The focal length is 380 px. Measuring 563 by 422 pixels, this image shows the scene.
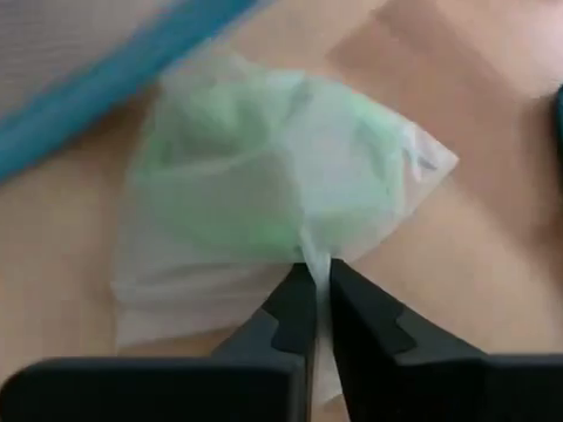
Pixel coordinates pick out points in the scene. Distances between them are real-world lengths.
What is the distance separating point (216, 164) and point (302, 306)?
5.8 cm

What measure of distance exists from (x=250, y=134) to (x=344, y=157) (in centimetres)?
3.0

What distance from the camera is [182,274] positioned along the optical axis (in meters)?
0.113

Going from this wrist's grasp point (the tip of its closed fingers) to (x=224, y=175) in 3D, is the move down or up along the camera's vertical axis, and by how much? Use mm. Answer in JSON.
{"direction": "up", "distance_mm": 30}

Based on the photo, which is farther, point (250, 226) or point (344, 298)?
point (250, 226)

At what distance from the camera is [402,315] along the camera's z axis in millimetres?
70

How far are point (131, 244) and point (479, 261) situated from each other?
4.34 inches

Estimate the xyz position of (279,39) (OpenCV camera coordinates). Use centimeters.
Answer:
(-0.1, -5.7, 12.6)

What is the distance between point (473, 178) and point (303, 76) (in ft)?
0.218

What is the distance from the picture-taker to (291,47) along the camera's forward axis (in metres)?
0.126

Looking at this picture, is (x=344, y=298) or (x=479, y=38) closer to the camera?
(x=344, y=298)

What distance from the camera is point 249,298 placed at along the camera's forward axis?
0.113 metres

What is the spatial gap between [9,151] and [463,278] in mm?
143

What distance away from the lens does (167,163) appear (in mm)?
117

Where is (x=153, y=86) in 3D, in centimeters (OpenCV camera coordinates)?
(-4.1, -4.0, 12.1)

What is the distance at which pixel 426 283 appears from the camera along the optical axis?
0.121m

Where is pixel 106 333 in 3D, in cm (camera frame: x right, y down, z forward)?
(-5.1, 3.6, 11.1)

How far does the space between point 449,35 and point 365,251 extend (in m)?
0.082

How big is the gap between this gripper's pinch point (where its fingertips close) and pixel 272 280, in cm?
1.5

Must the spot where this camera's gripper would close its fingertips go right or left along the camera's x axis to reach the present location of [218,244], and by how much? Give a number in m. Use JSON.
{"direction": "left", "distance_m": 0.031}

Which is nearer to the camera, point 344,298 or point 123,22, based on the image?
point 344,298

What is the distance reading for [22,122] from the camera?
4.27 inches

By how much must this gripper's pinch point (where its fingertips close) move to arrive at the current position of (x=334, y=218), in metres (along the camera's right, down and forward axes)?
(0.004, -0.017, 0.006)

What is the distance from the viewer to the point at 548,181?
0.129m

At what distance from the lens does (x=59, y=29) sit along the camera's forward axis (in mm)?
120
